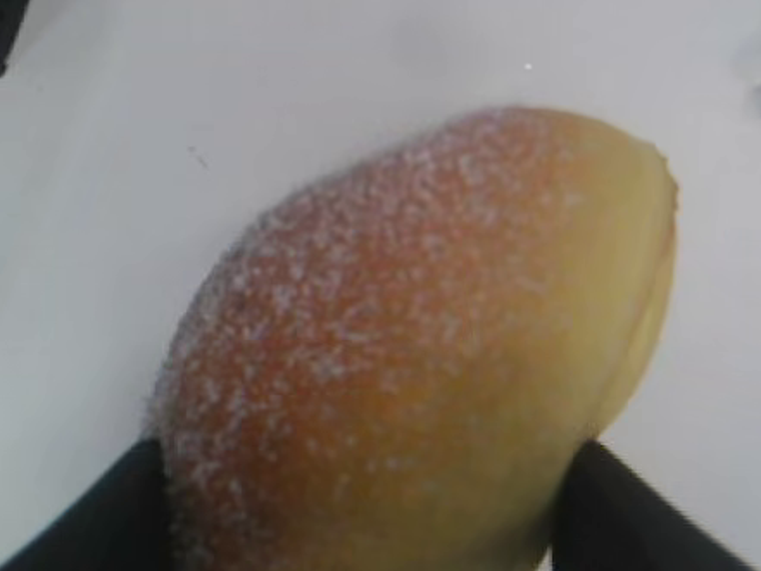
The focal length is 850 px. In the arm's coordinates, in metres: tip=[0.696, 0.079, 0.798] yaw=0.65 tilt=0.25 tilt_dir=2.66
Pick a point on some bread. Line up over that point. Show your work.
Bread: at (396, 364)
Going straight down, the gripper lands at: (368, 508)
Offset right in the picture: about 0.005 m
Offset up in the picture: about 0.024 m
Picture right, in the arm's axes = (cos(yaw), sin(yaw)) = (cos(0.65), sin(0.65)) = (0.796, 0.605)
Picture up, in the arm's axes = (-sin(yaw), cos(yaw)) = (-0.605, 0.796)
Move = offset right * picture right + offset up * picture up = 0.005 * (0.796, 0.605) + 0.024 * (-0.605, 0.796) = (-0.011, 0.022) m
New position = tip + move = (0.696, 0.079) + (-0.011, 0.022) = (0.685, 0.101) m
Distance to move = sqrt((-0.011)^2 + 0.022^2) = 0.025 m
Already lined up (within 0.02 m)? 0.025 >= 0.02, so no
